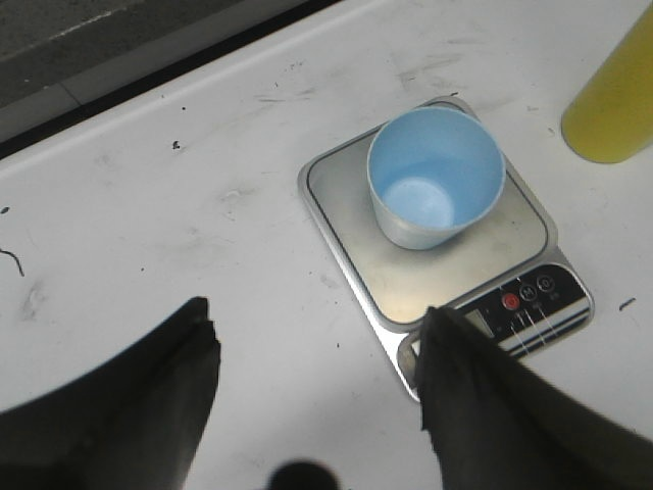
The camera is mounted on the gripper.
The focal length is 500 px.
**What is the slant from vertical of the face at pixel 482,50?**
90 degrees.

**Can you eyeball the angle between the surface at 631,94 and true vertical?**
2 degrees.

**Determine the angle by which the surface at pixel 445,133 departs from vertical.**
8 degrees.

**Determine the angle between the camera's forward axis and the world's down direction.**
17 degrees.

